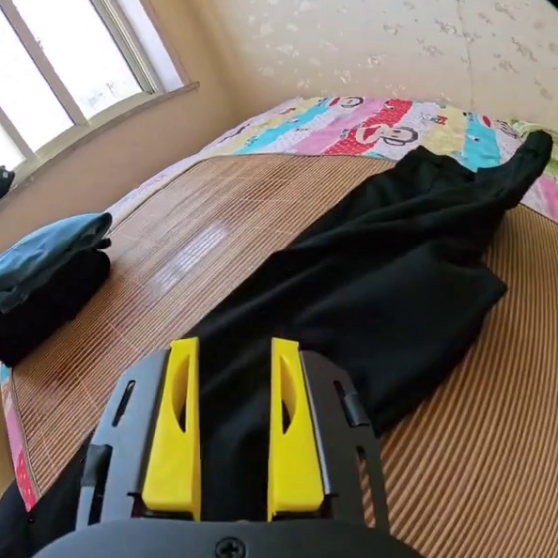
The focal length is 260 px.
Seen from the camera, the spot at (180, 219) lies at a depth of 542mm.
The camera sees the spot at (261, 230) at a depth of 428mm.
Relative to the camera, the spot at (459, 441) sits at a depth of 162mm.
The estimated distance from the spot at (358, 126) to the spot at (54, 300) is 890mm.
The z-distance from the camera to the spot at (18, 200) is 771mm.
The actual distance between the spot at (272, 141) and the spot at (261, 230) is close to 490mm.
The Euclidean distance from the spot at (459, 441) to the spot at (18, 200) measures 1472mm.
Seen from the camera, of the spot at (54, 300) and the spot at (272, 141) the further one is the spot at (272, 141).
